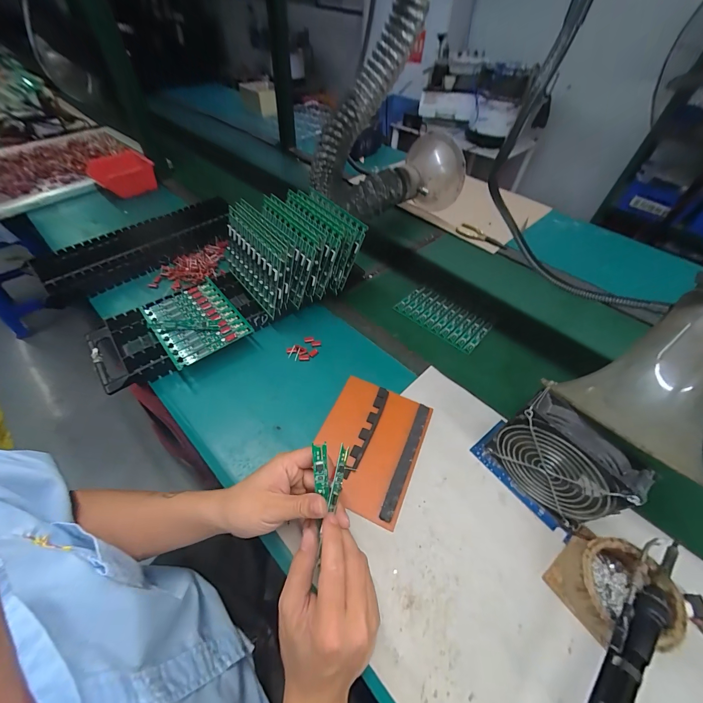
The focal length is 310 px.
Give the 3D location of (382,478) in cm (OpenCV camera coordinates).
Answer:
(3.8, 15.7, 38.2)

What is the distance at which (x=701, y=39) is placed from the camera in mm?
1244

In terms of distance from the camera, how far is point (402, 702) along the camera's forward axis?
0.270 metres

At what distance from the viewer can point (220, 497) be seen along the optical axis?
0.324 meters

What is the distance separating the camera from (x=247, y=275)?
52.4 cm

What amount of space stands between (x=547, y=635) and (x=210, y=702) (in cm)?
31.6

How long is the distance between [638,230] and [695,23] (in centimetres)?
76.4

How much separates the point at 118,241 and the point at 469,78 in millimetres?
2387

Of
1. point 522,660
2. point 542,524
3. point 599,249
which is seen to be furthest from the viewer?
point 599,249

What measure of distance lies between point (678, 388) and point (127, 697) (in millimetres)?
518

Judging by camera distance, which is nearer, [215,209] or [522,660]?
[522,660]

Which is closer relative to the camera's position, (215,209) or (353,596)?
(353,596)

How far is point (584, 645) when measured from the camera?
0.963 feet

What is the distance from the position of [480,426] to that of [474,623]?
219 millimetres

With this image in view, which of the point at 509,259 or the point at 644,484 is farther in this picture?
the point at 509,259

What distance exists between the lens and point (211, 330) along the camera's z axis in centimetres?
47.5

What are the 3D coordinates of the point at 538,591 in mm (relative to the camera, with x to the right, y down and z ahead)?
(196, 251, 323)

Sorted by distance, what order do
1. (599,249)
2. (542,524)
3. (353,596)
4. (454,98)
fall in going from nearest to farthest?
(353,596)
(542,524)
(599,249)
(454,98)

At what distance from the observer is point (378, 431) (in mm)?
422

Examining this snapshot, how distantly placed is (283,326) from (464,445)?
13.53 inches

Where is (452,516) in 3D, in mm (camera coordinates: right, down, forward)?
(119, 195, 366)

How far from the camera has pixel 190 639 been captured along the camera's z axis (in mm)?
293

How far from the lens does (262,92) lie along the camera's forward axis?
3.573ft
